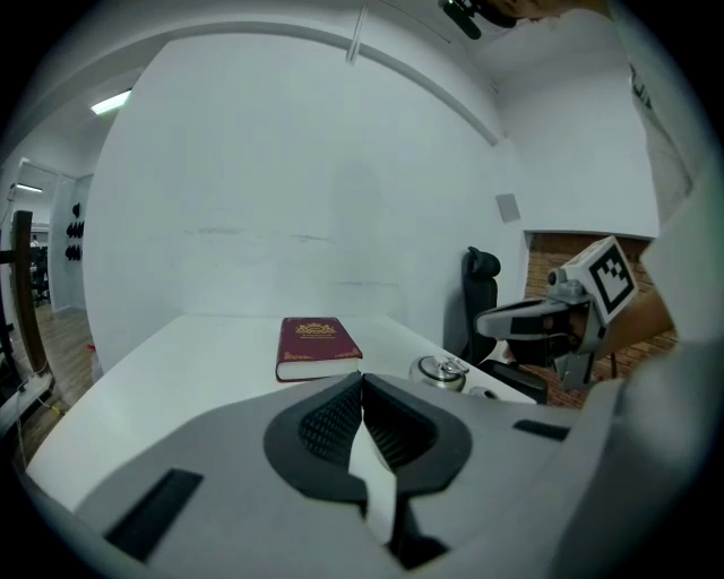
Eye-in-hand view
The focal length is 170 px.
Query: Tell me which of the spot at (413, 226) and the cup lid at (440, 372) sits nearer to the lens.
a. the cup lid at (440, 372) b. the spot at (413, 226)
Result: a
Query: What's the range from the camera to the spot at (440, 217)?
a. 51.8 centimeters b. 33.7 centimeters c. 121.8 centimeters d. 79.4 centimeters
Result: d
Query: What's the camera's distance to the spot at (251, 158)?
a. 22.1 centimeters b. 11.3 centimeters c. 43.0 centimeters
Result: c
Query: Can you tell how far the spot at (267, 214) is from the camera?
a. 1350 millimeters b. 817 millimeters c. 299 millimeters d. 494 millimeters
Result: d
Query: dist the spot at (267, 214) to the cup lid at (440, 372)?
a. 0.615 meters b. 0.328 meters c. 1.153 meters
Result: a
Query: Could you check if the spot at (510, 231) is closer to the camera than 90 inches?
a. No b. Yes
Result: b
